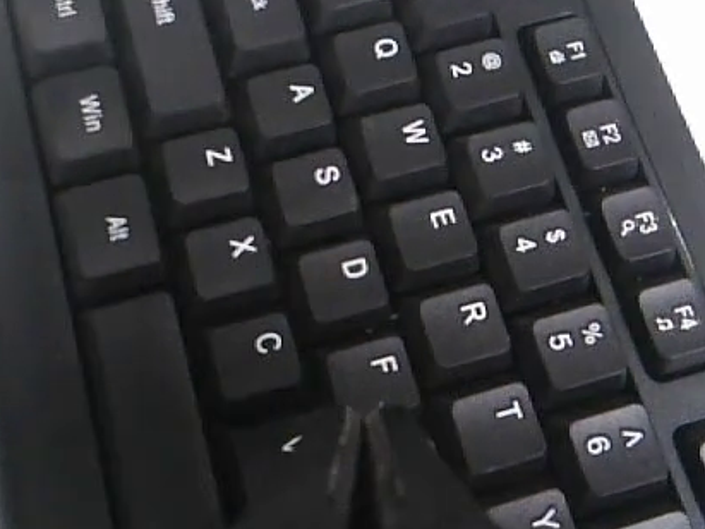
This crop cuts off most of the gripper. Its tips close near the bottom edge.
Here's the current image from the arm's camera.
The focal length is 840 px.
<question>What is the forward (approach-axis) distance from the jaw tips to the keyboard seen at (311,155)? Roughly is fine.</question>
<answer>About 0.06 m.</answer>
<question>you need to point at the keyboard - up or down in your camera picture?</question>
<answer>The answer is up.</answer>
